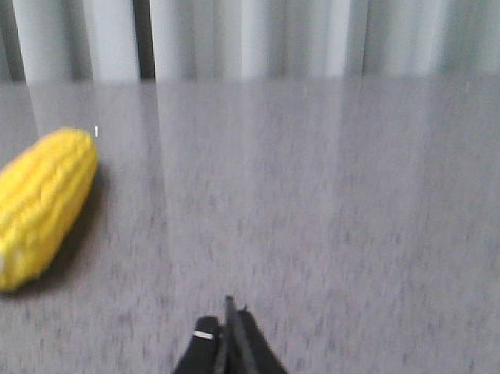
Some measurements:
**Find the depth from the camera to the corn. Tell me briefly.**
About 0.26 m from the camera.

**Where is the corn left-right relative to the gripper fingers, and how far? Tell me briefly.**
Should be 0.11 m to the left.

